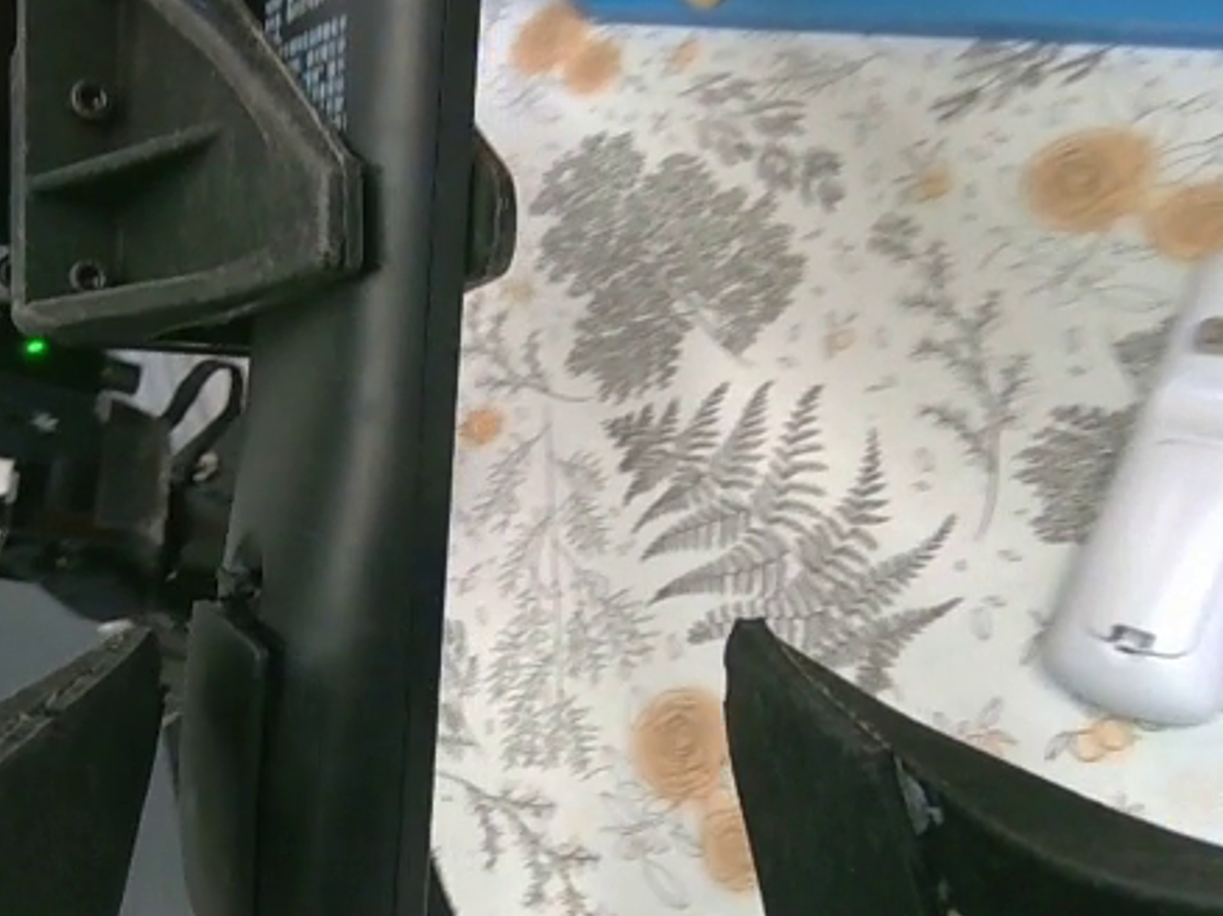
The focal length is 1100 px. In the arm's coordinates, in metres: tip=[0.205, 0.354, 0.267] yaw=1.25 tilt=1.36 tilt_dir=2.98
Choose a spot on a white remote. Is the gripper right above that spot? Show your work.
White remote: at (1151, 626)
Spot straight below the gripper: (443, 653)
Gap right in the image ≈ 0.074 m
Gap up in the image ≈ 0.053 m
Image right, in the arm's axes = (cos(yaw), sin(yaw)) = (cos(1.25), sin(1.25)) = (0.315, 0.949)
Image up, in the arm's axes = (-sin(yaw), cos(yaw)) = (-0.949, 0.315)
Move = gap right × image right + gap up × image up = 0.074 × (0.315, 0.949) + 0.053 × (-0.949, 0.315) = (-0.027, 0.087) m
Goal = tip + move = (0.205, 0.354) + (-0.027, 0.087) = (0.178, 0.441) m
Distance to move = √((-0.027)² + 0.087²) = 0.091 m
Lined up (within 0.02 m)? 0.091 ≥ 0.02, so no
